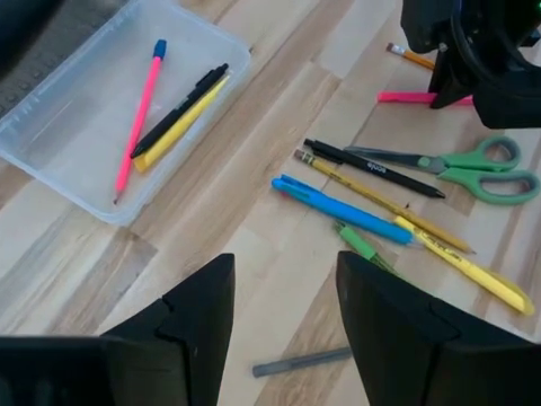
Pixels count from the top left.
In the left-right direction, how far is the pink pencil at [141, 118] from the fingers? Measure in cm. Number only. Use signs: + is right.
-11.8
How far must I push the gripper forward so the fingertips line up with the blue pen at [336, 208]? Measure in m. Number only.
0.212
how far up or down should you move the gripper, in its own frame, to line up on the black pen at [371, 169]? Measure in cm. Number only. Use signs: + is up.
-3.2
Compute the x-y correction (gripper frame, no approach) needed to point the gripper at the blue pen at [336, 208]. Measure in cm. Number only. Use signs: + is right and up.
(+6.2, -5.8)
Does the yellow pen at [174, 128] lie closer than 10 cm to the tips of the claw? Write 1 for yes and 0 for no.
0
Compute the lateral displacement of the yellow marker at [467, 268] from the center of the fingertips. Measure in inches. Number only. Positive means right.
+7.0
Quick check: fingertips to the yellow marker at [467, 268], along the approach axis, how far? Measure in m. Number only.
0.189
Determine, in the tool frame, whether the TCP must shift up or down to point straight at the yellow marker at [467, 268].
down
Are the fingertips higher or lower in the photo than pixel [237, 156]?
lower
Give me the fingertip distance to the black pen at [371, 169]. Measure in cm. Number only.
27.0
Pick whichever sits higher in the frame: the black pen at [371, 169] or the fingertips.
the black pen at [371, 169]
